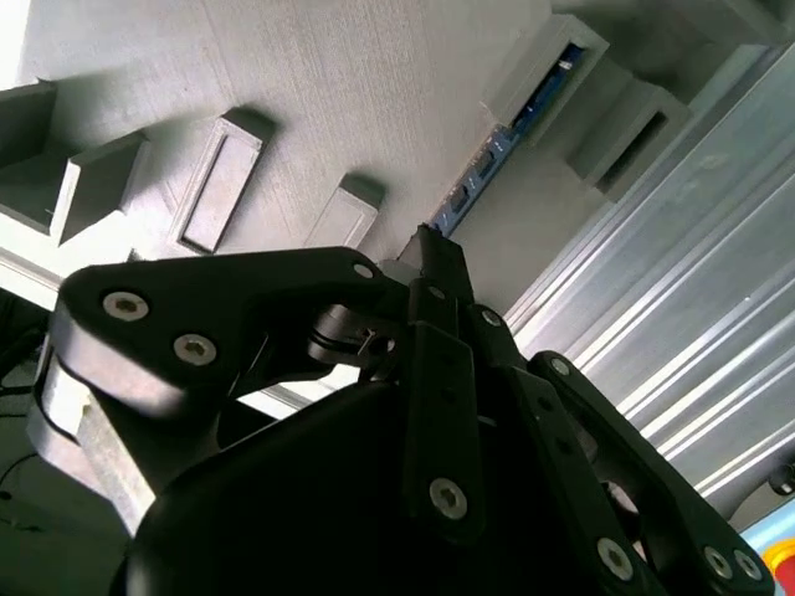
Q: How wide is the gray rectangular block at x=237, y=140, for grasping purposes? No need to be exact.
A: 0.02 metres
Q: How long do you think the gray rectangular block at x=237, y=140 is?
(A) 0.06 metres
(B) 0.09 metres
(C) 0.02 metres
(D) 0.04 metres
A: (A)
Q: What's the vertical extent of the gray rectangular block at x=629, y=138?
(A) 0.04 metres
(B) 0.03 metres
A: (B)
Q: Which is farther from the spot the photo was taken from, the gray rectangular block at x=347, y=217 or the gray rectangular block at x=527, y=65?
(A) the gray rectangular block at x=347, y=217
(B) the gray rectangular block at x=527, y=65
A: (A)
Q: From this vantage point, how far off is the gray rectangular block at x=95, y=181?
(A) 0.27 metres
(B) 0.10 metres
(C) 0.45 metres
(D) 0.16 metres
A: (D)
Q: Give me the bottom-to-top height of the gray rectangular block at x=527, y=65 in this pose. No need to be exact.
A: 0.03 metres
